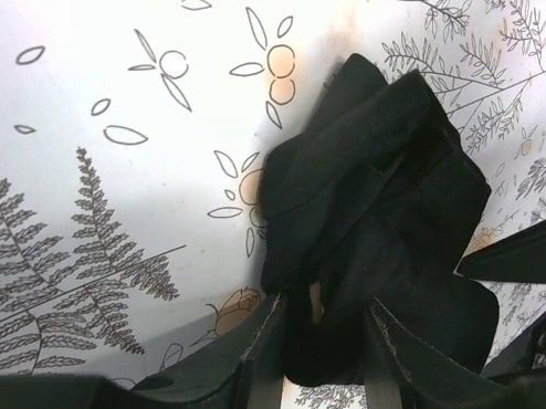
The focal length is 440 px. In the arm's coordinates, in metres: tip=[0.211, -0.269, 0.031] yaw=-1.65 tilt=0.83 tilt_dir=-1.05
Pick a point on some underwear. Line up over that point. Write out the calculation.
Underwear: pixel (368, 192)
Spot straight below the gripper: (322, 304)
Offset right in the image ≈ 0.014 m
Offset up in the image ≈ 0.039 m
Image right, in the arm's axes = (cos(yaw), sin(yaw)) = (cos(-1.65), sin(-1.65)) = (-0.079, -0.997)
Image up, in the arm's axes = (-sin(yaw), cos(yaw)) = (0.997, -0.079)
Move = offset right * image right + offset up * image up = 0.014 * (-0.079, -0.997) + 0.039 * (0.997, -0.079) = (0.038, -0.017) m
Goal = tip + move = (0.211, -0.269) + (0.038, -0.017) = (0.249, -0.286) m
Distance to move = sqrt(0.038^2 + (-0.017)^2) = 0.042 m
Lined up already (within 0.02 m)? 0.042 >= 0.02, so no
